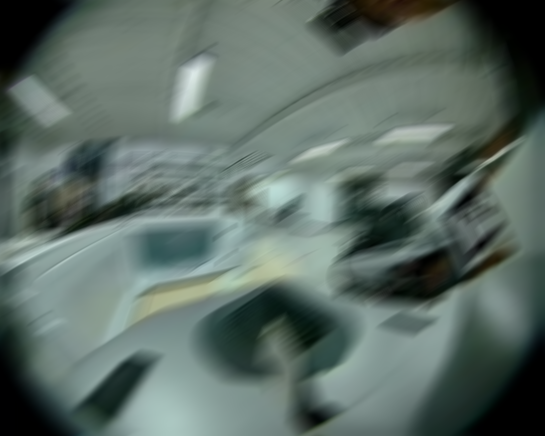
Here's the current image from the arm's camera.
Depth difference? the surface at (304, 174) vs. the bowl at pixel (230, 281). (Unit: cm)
509

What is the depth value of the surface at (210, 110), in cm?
159

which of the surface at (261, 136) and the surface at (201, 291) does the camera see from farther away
surface at (261, 136)

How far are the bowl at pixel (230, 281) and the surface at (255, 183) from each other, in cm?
686

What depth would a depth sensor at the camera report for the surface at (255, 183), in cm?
686

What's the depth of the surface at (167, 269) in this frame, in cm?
40

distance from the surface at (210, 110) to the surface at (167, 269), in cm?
236

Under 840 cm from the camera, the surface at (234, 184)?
yes

